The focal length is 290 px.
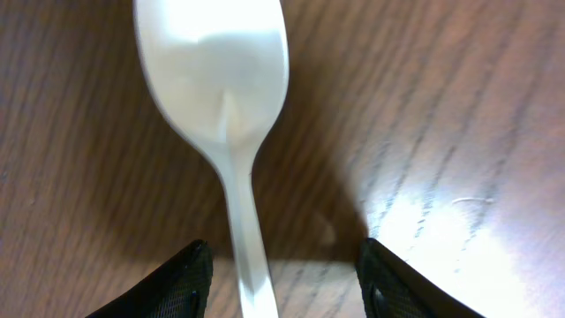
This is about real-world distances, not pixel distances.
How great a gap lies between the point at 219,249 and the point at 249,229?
13 mm

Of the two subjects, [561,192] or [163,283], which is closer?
[163,283]

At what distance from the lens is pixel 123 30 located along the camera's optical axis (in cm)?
8.4

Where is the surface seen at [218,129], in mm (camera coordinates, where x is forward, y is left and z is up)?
(85, 18, 8)

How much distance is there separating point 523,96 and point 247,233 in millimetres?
93

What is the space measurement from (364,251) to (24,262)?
122 mm

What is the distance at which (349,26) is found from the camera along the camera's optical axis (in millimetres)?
80

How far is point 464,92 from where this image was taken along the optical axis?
82mm

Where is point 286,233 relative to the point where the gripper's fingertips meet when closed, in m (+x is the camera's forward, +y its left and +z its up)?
(0.001, -0.002, 0.009)

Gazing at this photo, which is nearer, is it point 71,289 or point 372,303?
point 372,303

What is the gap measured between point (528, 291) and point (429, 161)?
58mm

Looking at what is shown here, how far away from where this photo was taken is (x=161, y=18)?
0.078 metres

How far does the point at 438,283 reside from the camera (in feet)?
0.317

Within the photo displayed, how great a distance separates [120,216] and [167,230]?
0.017 meters

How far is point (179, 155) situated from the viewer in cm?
9.2

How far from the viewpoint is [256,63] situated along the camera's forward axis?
8.1 centimetres

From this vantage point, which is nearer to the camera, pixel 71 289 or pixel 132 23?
pixel 132 23

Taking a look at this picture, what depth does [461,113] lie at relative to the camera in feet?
0.273

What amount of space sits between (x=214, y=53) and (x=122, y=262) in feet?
0.264

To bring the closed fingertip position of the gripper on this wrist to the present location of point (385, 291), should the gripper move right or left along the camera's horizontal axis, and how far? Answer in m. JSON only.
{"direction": "right", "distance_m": 0.026}

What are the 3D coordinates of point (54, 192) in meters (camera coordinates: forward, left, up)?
(0.098, 0.078, -0.012)

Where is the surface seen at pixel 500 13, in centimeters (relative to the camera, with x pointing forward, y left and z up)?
(7.7, -6.0, 3.9)

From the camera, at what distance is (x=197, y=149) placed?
0.091 metres

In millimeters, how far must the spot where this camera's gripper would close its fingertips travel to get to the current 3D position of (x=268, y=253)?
5
